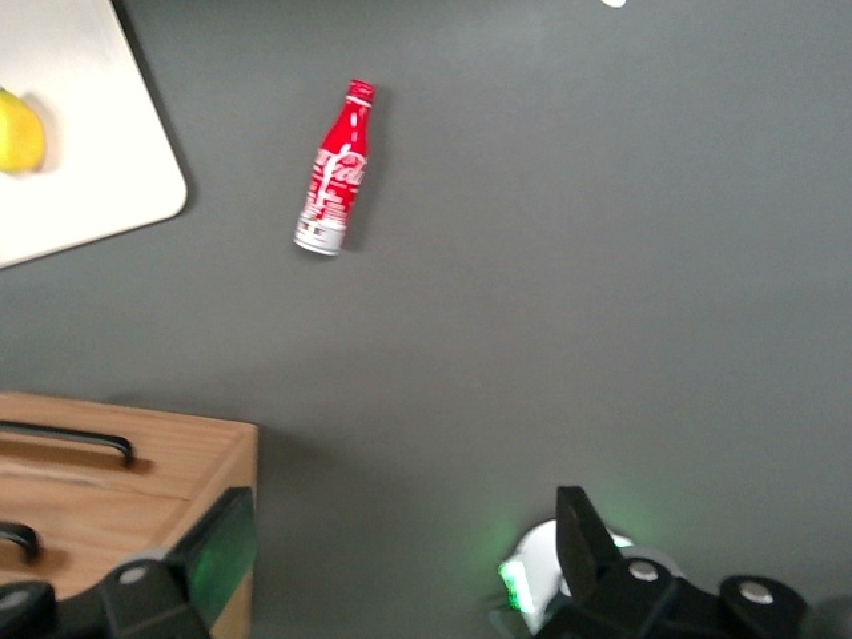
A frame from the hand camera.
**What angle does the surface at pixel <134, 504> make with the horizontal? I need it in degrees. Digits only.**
89

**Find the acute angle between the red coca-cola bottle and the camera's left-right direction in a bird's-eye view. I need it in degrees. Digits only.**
70

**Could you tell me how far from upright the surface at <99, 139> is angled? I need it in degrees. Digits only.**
89

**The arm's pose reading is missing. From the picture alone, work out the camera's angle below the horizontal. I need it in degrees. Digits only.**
73

